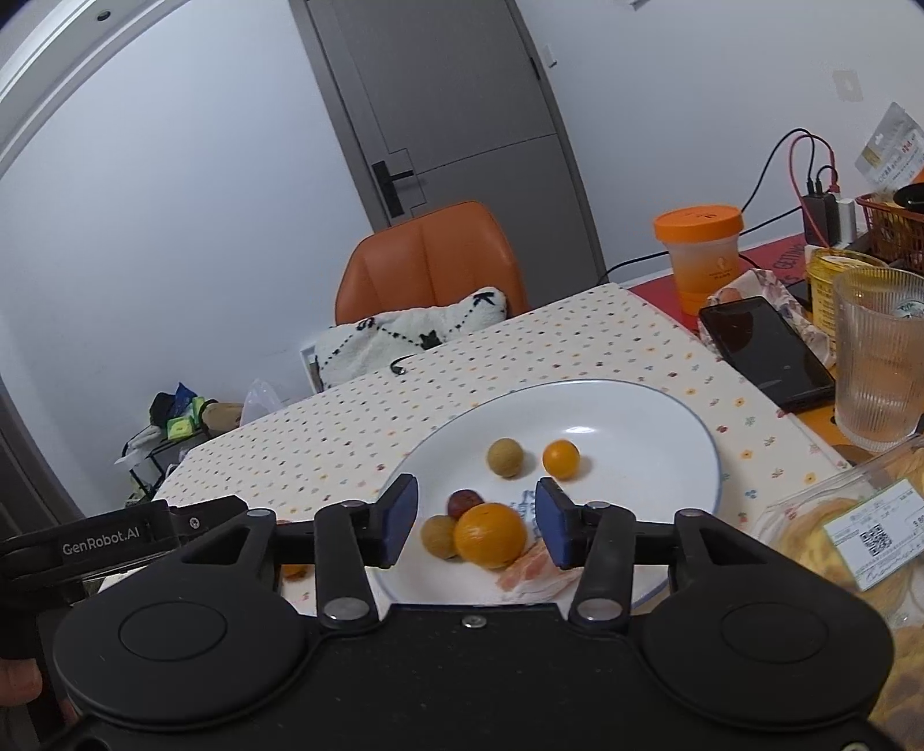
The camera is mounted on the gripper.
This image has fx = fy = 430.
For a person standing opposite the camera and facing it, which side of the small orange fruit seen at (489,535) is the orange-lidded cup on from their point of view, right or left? Left
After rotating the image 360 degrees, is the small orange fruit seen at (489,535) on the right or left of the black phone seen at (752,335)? Left
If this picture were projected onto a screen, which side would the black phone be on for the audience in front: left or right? Right
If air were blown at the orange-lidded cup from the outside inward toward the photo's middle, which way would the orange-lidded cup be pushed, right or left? Left
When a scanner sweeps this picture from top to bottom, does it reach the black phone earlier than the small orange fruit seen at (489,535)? Yes
